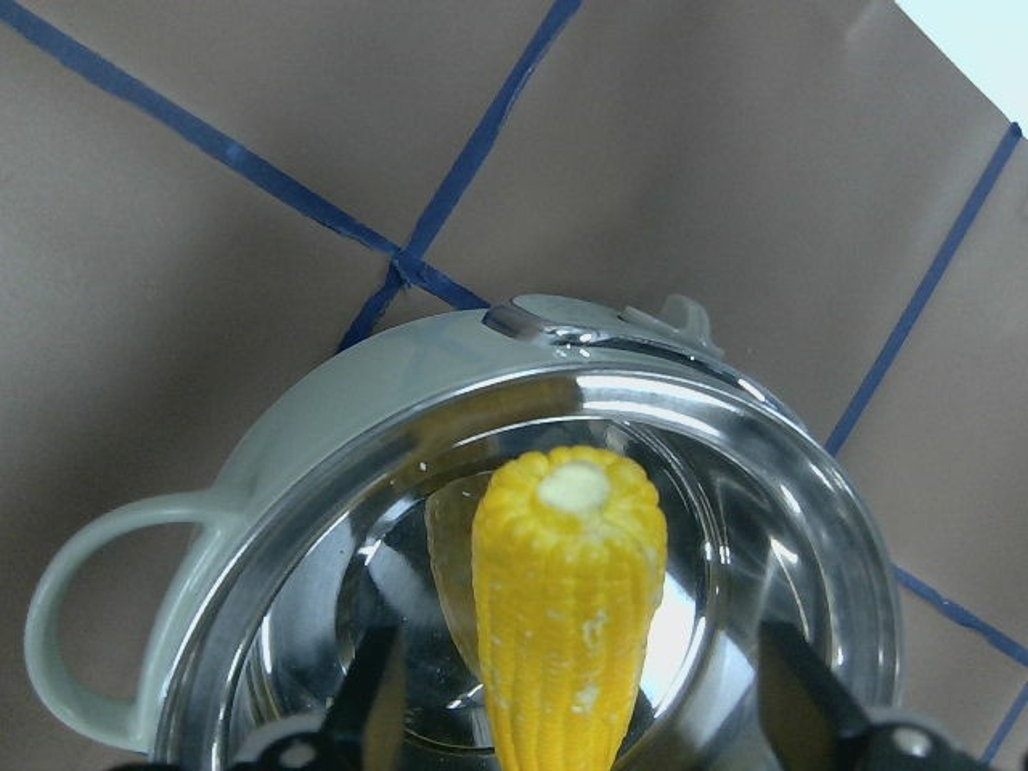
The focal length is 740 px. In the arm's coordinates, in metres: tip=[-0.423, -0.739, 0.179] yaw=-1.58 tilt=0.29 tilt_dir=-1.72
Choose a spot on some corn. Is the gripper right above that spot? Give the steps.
Corn: pixel (569, 530)
Spot straight below the gripper: (484, 528)
Error right in the image ≈ 0.024 m
Error up in the image ≈ 0.001 m
Image right, in the arm's axes = (cos(yaw), sin(yaw)) = (cos(-1.58), sin(-1.58)) = (-0.009, -1.000)
Image up, in the arm's axes = (-sin(yaw), cos(yaw)) = (1.000, -0.009)
Move = error right · image right + error up · image up = 0.024 · (-0.009, -1.000) + 0.001 · (1.000, -0.009) = (0.001, -0.024) m
Target = tip + move = (-0.423, -0.739) + (0.001, -0.024) = (-0.422, -0.763) m
Length of the move = √(0.001² + (-0.024)²) = 0.024 m
Lined up (within 0.02 m)? 0.024 ≥ 0.02, so no
